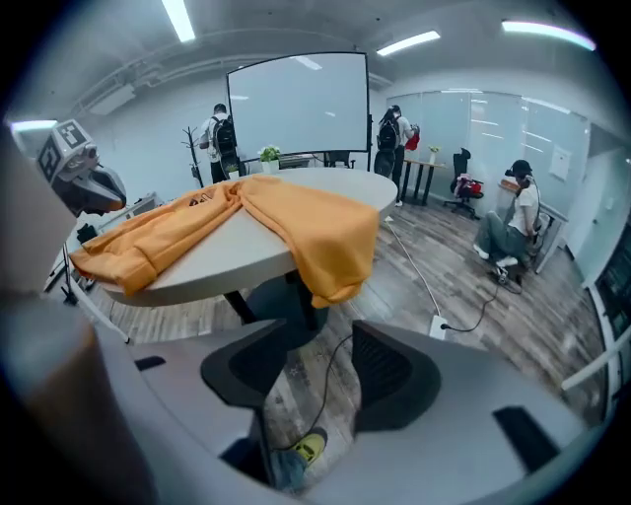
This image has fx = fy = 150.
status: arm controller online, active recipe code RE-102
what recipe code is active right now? RE-102
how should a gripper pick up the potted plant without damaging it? grip it gently by the pot rather than the leaves or flowers, and keep it upright.
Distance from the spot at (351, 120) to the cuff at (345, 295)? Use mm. 1403 mm
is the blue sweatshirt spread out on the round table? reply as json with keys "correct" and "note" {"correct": false, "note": "the sweatshirt on the table is orange, not blue"}
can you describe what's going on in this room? it's an office-like room with a wood-look floor, bright ceiling lights and a round white table with an orange garment draped over it. a big board or screen stands behind the table, with people wearing backpacks on either side of it. another person in a dark cap is sitting over on the right, near the glass-like wall panels.
